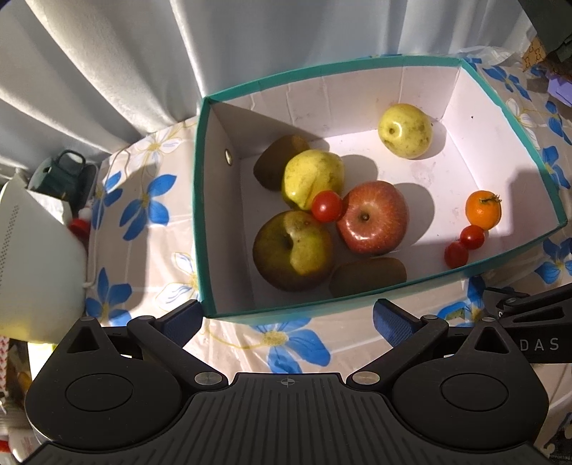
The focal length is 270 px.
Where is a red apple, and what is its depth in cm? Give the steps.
Position in the image: (372, 216)
Edge pixels: (366, 254), (380, 181)
Apparent span = √((380 − 366)² + (254 − 181)²) = 74 px
Physical span ≈ 6.4 cm
Depth = focal length × physical span / apparent span = 270 × 6.4 / 74 = 23.4 cm
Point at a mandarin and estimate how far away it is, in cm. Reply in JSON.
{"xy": [483, 209], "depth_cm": 21.3}
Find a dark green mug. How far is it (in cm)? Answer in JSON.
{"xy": [60, 172], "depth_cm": 33.3}
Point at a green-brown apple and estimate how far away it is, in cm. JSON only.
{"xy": [291, 250], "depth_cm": 21.1}
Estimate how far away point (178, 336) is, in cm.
10.7
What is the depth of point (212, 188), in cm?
22.0
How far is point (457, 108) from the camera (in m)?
0.250
